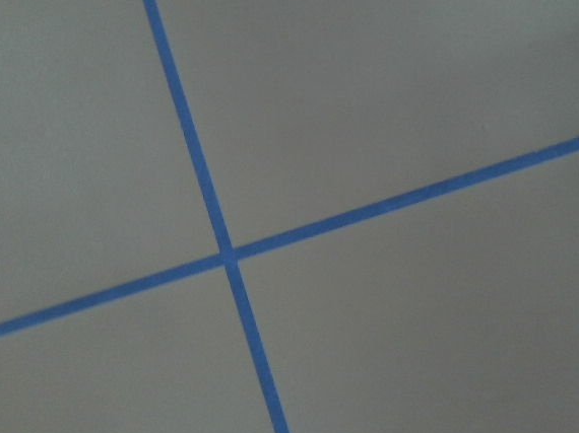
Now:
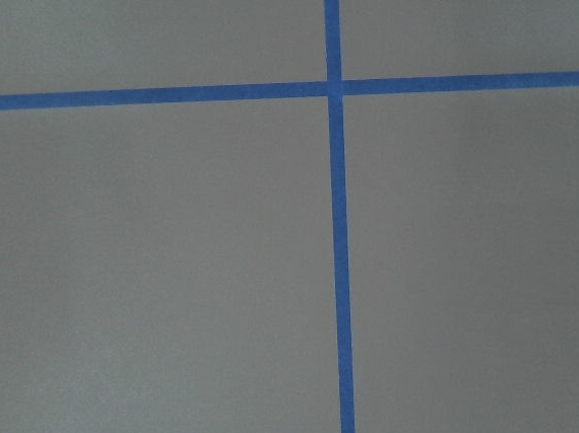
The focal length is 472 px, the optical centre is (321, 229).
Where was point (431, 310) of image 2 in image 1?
out of view
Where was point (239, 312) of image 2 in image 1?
out of view
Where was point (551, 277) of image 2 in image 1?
[462, 415]
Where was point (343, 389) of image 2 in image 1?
out of view
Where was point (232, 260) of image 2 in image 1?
out of view
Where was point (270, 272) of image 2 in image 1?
out of view
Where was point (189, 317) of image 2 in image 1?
out of view
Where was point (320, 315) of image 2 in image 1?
out of view
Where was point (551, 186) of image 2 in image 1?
[429, 325]
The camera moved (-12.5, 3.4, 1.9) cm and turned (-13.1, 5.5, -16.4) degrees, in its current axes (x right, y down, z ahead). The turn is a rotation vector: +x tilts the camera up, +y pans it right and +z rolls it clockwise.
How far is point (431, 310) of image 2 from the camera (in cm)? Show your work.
Match in image 1: out of view, so can't triangulate
Depth by eye: about 33.1 cm
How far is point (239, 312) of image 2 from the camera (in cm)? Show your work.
Match in image 1: out of view, so can't triangulate
Depth by eye: about 33.2 cm
